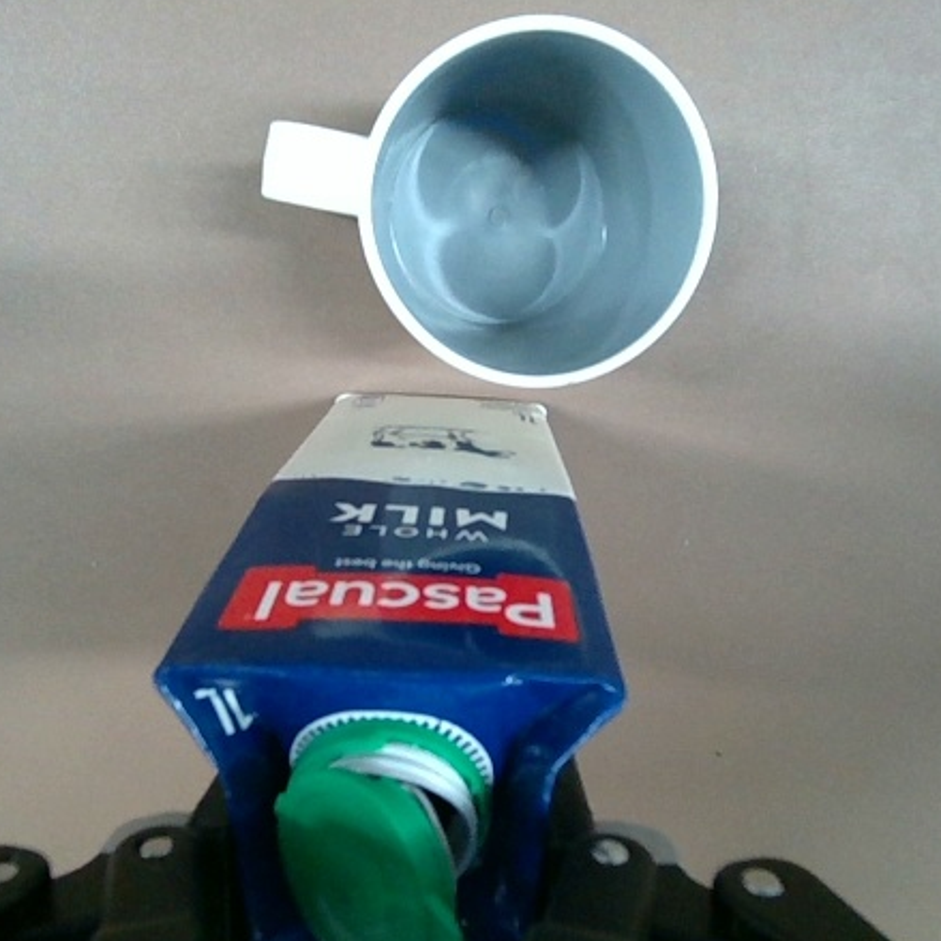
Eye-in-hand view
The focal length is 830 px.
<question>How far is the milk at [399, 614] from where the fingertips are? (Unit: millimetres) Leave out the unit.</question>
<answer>63</answer>
